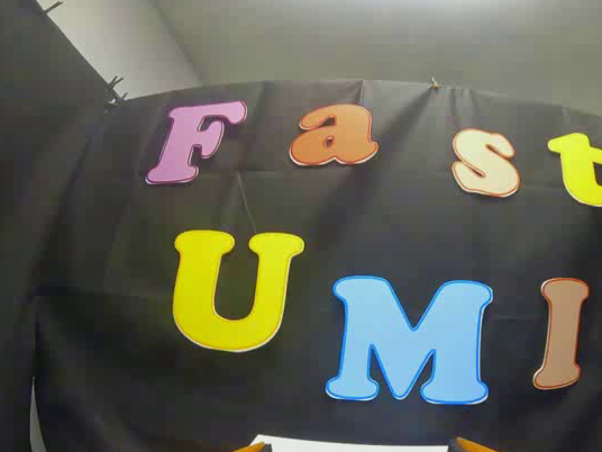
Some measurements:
(1) Say the depth of pixel (130, 349). Answer in millimeters. Roughly is fine. Leave out the unit.
Solution: 767
(2) Depth estimate for pixel (263, 208), please. Answer in millimeters. Roughly is fine. Leave out the unit.
Solution: 881
(3) Where along the depth axis is pixel (429, 232), counting from the camera? Answer in millimeters. Roughly is fine. Leave out the unit.
Solution: 784
(4) please estimate depth for pixel (462, 117)
Answer in millimeters. Roughly is fine. Leave out the unit.
Solution: 947
(5) distance from pixel (263, 208) to pixel (130, 349)? Answer in millimeters. Roughly is fine. Leave out the unit.
Solution: 496
(6) Estimate the distance that separates pixel (244, 406) and pixel (429, 232). Answer in millimeters. Roughly is fine. Leave out the unit.
Solution: 599
